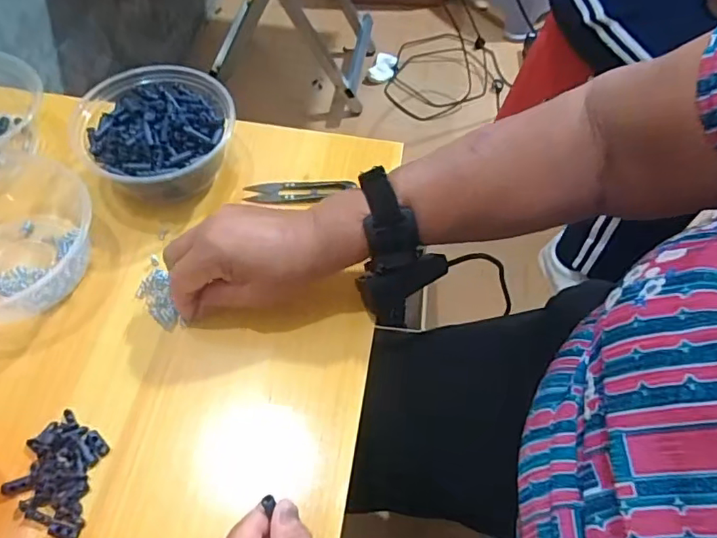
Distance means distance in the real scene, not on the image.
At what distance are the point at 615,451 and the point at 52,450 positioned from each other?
34.6 cm

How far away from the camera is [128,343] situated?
0.40 metres

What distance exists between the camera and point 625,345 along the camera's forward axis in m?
0.25

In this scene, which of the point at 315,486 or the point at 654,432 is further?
the point at 315,486

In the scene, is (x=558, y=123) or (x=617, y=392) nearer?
(x=617, y=392)

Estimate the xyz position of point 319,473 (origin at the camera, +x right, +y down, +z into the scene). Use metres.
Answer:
(-0.028, 0.145, 0.376)

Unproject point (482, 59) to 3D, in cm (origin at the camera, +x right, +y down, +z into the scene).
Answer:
(30.1, -50.9, 129.2)

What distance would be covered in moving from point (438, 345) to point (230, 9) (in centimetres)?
123.7

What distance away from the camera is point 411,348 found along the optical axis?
0.46 metres

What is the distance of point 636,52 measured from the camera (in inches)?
27.95

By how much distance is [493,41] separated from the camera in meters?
1.33

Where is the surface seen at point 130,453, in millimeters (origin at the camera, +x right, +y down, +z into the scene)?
(-158, 128, 368)

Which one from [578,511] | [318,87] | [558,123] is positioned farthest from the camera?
[318,87]

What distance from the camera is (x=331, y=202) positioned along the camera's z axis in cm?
38.5

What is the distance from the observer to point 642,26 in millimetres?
698

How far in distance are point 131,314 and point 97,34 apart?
2.345 feet

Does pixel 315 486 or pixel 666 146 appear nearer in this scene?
pixel 666 146

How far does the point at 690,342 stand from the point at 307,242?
0.24 meters

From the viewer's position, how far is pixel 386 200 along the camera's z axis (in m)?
0.37

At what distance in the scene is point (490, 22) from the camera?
4.415ft

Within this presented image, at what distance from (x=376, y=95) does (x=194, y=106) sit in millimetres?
839

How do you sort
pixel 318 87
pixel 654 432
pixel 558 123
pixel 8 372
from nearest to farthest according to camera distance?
pixel 654 432, pixel 558 123, pixel 8 372, pixel 318 87

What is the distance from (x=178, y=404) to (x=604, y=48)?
2.429 feet
